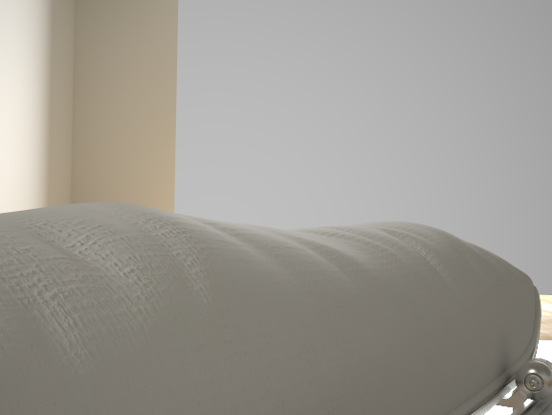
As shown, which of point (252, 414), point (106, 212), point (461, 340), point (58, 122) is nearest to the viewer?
point (252, 414)

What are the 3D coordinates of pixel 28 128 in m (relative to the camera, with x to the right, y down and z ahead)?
(-1.45, -0.46, 4.88)

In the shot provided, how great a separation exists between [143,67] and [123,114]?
1.18 ft

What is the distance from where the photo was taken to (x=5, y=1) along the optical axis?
14.5 ft

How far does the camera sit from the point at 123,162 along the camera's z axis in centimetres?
593

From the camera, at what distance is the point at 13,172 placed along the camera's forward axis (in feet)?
15.2

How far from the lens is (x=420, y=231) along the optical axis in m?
0.46

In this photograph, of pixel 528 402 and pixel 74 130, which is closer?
pixel 528 402

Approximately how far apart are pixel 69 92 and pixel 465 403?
5733 mm

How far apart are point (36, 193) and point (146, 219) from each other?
16.6ft

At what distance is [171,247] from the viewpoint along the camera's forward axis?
8.2 inches

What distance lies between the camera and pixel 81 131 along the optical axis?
5.93 meters

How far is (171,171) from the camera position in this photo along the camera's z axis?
592 cm

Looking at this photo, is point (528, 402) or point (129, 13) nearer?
point (528, 402)

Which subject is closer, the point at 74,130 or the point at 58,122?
the point at 58,122

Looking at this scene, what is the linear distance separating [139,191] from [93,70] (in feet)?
3.02

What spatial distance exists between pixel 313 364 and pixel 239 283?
34mm

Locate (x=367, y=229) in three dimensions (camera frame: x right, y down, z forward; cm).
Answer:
(4, 1, 41)

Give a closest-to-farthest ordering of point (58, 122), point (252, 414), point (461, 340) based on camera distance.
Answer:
point (252, 414) → point (461, 340) → point (58, 122)

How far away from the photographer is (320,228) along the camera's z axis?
0.38 metres

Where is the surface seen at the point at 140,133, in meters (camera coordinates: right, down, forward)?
(-0.96, -0.52, 5.93)

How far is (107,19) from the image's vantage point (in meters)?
5.96

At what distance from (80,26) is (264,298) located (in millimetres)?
6038
